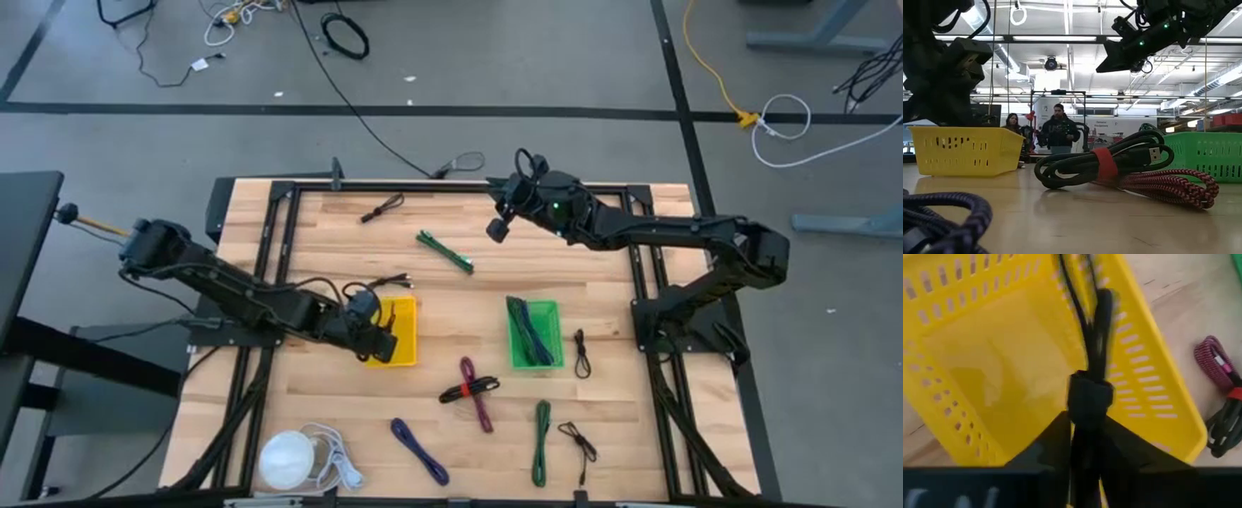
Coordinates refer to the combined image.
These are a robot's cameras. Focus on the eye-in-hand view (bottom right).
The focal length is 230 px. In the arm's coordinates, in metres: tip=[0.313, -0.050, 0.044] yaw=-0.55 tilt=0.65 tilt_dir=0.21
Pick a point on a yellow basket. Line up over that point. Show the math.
Yellow basket: at (962, 346)
Spot straight below the gripper: (1043, 417)
Offset right in the picture ≈ -0.052 m
Offset up in the picture ≈ 0.042 m
Picture right, in the arm's axes = (cos(yaw), sin(yaw)) = (cos(-0.55), sin(-0.55)) = (0.853, -0.523)
Picture up, in the arm's axes = (-sin(yaw), cos(yaw)) = (0.523, 0.853)
Move = offset right × picture right + offset up × picture up = -0.052 × (0.853, -0.523) + 0.042 × (0.523, 0.853) = (-0.022, 0.063) m
Goal = tip + move = (0.313, -0.050) + (-0.022, 0.063) = (0.291, 0.013) m
Distance to move = √((-0.022)² + 0.063²) = 0.067 m
Lined up before the move (within 0.02 m)? 0.067 ≥ 0.02, so no
